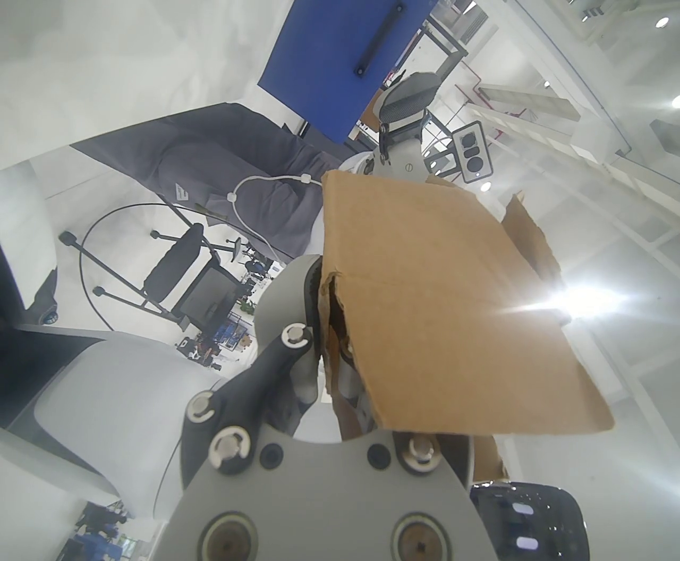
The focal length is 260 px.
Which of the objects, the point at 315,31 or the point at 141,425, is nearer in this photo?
the point at 141,425

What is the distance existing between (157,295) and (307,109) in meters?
1.36

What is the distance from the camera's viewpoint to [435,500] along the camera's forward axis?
0.172 ft

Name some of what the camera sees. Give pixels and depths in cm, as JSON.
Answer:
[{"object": "carton", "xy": [445, 320], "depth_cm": 8.0}]

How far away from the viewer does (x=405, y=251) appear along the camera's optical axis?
9.5 centimetres

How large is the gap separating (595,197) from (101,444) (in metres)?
7.28

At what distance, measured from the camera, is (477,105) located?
234.58 inches

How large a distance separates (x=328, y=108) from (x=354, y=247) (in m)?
0.58

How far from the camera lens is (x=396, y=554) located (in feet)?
0.15

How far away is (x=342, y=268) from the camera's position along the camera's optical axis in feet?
0.29

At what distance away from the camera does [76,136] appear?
0.19 m

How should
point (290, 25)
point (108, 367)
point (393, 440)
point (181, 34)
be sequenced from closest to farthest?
point (393, 440) < point (181, 34) < point (108, 367) < point (290, 25)

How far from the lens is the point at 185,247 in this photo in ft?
4.82

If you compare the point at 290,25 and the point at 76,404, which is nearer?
the point at 76,404

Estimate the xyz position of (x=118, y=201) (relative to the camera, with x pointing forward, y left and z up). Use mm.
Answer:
(1338, 1160, 431)

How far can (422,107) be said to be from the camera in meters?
0.23

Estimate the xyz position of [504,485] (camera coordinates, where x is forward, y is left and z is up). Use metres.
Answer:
(0.461, -0.339, -0.398)

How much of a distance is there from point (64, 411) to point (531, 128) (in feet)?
24.59
